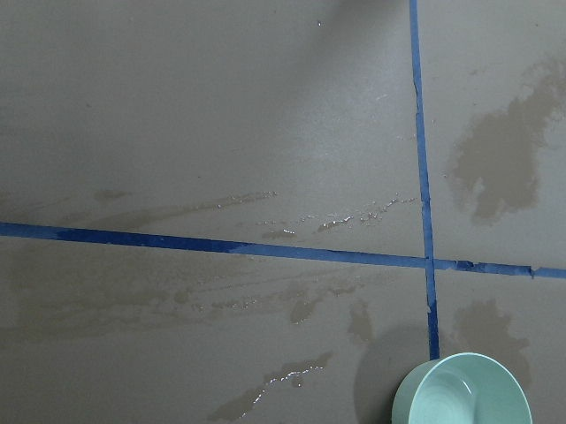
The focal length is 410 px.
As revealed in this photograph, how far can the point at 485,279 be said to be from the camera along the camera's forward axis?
0.413 m

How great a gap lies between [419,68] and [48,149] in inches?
14.72

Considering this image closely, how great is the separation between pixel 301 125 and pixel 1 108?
247 millimetres

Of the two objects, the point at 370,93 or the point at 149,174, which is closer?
the point at 149,174

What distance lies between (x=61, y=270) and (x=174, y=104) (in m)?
0.164

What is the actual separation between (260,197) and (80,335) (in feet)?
0.578

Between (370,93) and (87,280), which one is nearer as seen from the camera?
(87,280)

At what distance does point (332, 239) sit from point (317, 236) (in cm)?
1.5

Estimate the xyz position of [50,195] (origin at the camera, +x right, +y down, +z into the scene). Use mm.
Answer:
(-178, -14, 314)

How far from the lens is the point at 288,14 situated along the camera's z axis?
0.416 meters

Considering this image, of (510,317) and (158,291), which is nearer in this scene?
(158,291)

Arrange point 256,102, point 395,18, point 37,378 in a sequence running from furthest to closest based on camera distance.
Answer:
1. point 395,18
2. point 256,102
3. point 37,378

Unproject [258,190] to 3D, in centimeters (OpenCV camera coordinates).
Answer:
(-2.2, -2.1, 36.5)

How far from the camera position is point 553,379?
41.0 centimetres

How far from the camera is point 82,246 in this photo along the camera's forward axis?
31.3 cm

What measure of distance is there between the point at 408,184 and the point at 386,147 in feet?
0.142

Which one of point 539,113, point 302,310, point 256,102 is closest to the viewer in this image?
point 302,310

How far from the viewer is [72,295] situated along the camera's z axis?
304 millimetres

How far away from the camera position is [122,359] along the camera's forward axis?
304 millimetres

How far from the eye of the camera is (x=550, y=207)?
0.461 m

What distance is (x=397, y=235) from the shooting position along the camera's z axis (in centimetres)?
39.6

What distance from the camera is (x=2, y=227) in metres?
0.300

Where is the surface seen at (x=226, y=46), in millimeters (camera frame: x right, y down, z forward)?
(-53, -159, 388)
